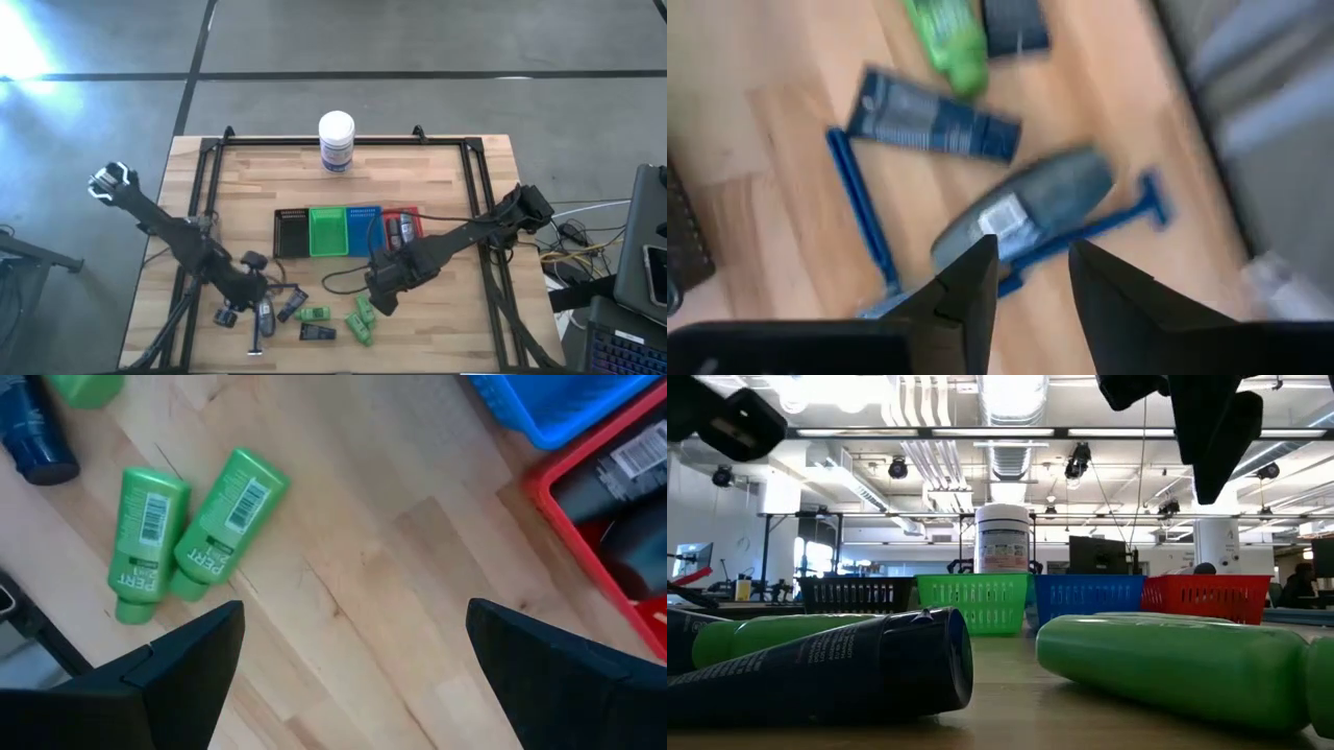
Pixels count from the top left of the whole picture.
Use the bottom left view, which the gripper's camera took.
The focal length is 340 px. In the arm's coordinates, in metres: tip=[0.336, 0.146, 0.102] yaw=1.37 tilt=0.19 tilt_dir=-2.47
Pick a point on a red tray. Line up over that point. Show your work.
Red tray: pixel (603, 510)
Where the gripper would land: (373, 549)
Gap right in the image ≈ 0.120 m
Gap up in the image ≈ 0.028 m
Image right, in the arm's axes = (cos(yaw), sin(yaw)) = (cos(1.37), sin(1.37)) = (0.199, 0.980)
Image up, in the arm's axes = (-sin(yaw), cos(yaw)) = (-0.980, 0.199)
Move = gap right * image right + gap up * image up = 0.120 * (0.199, 0.980) + 0.028 * (-0.980, 0.199) = (-0.004, 0.123) m
New position = tip + move = (0.336, 0.146) + (-0.004, 0.123) = (0.332, 0.269) m
Distance to move = sqrt((-0.004)^2 + 0.123^2) = 0.123 m
Lined up already (within 0.02 m)? 0.123 >= 0.02, so no
